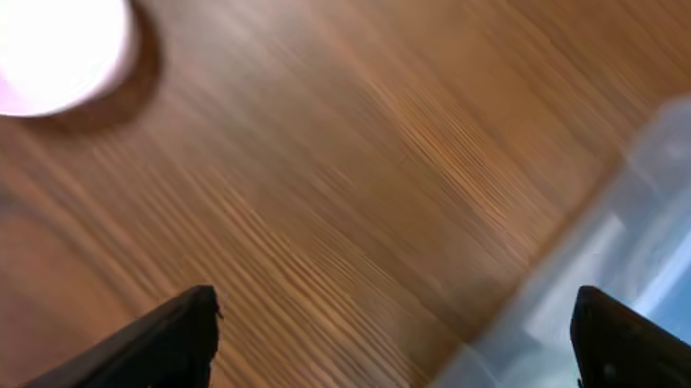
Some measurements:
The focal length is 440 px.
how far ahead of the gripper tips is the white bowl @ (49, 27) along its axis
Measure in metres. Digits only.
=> 0.237
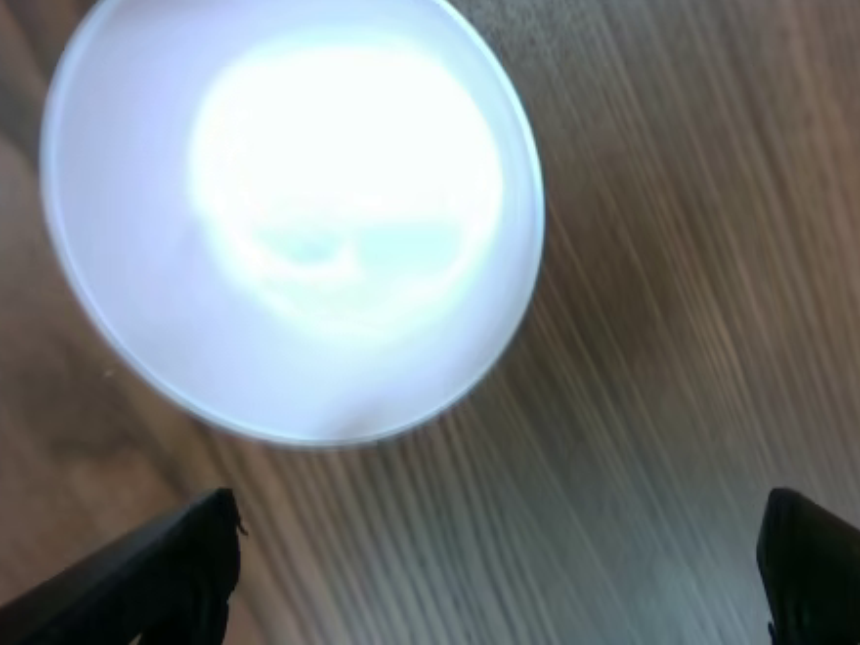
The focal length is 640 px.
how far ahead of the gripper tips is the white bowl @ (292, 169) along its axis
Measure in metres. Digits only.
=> 0.119
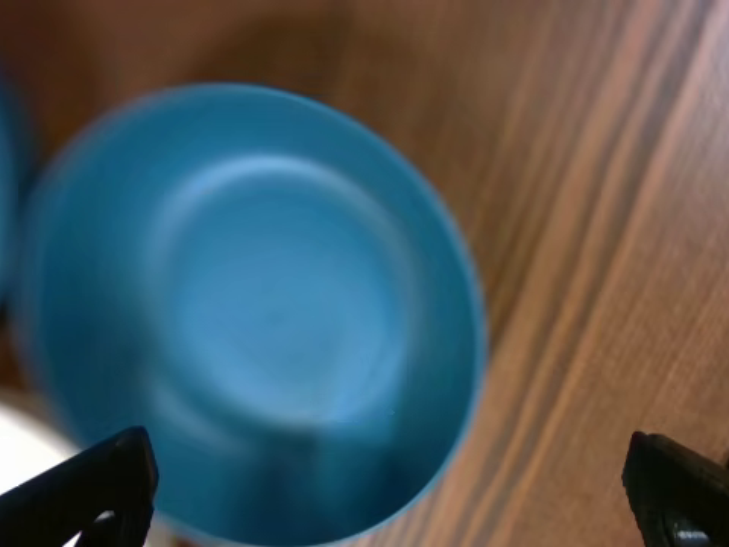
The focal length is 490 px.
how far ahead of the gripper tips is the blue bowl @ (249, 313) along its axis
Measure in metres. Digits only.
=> 0.154
